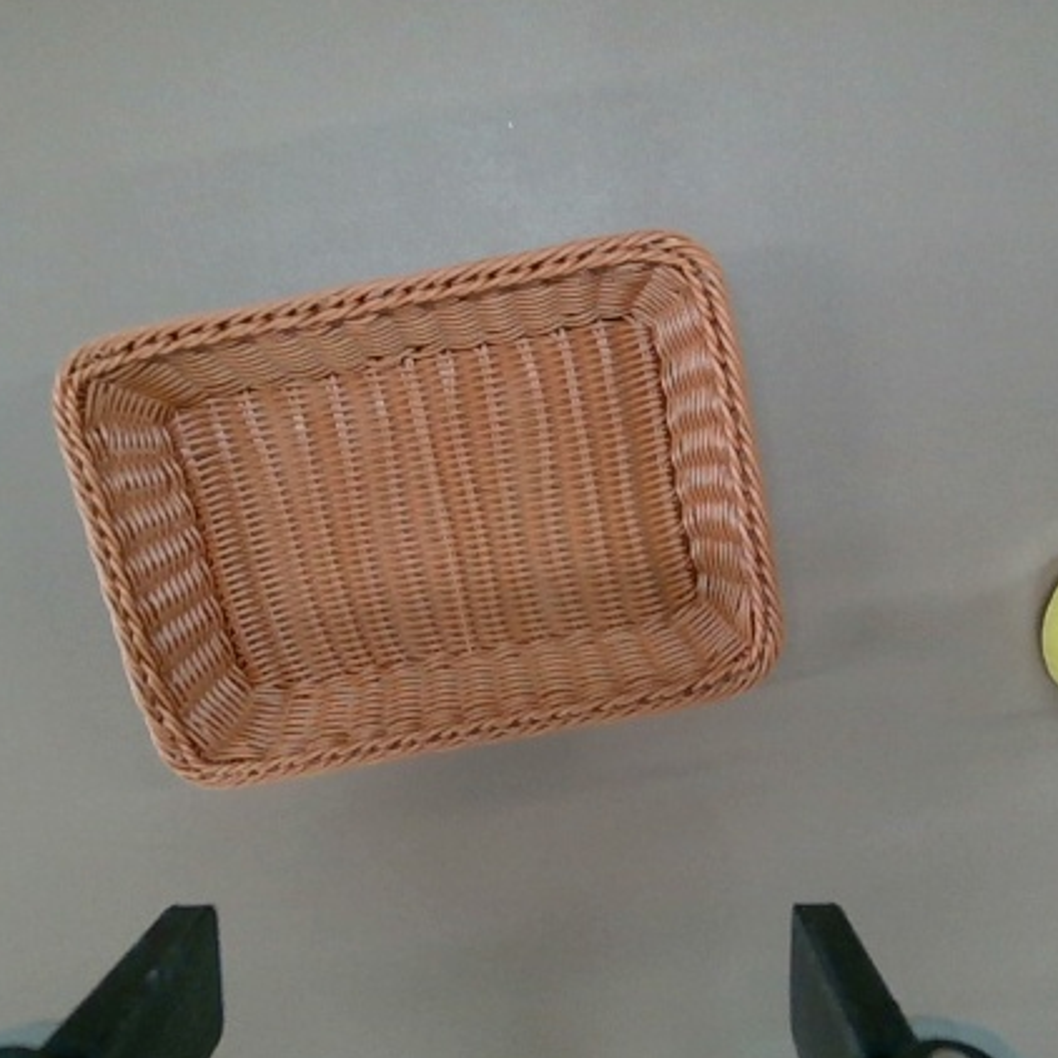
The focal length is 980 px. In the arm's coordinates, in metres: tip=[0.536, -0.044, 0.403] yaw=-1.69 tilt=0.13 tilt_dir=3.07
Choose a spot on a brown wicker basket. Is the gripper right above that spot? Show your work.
Brown wicker basket: at (429, 510)
Going straight down, the gripper lands at: (546, 517)
Gap right in the image ≈ -0.066 m
Gap up in the image ≈ 0.005 m
Image right, in the arm's axes = (cos(yaw), sin(yaw)) = (cos(-1.69), sin(-1.69)) = (-0.119, -0.993)
Image up, in the arm's axes = (-sin(yaw), cos(yaw)) = (0.993, -0.119)
Move = gap right * image right + gap up * image up = -0.066 * (-0.119, -0.993) + 0.005 * (0.993, -0.119) = (0.013, 0.065) m
New position = tip + move = (0.536, -0.044) + (0.013, 0.065) = (0.549, 0.021) m
Length of the move = sqrt(0.013^2 + 0.065^2) = 0.066 m
Lined up (within 0.02 m)? 0.066 >= 0.02, so no
